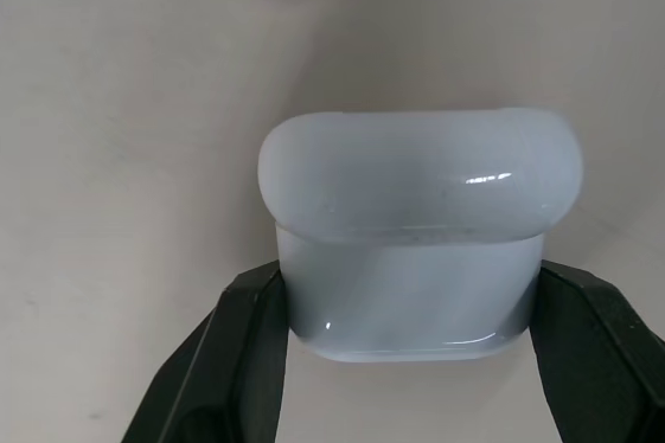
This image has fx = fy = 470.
* **width of the white case in scene (inches):** 1.8
* **estimated depth of the white case (inches):** 2.9
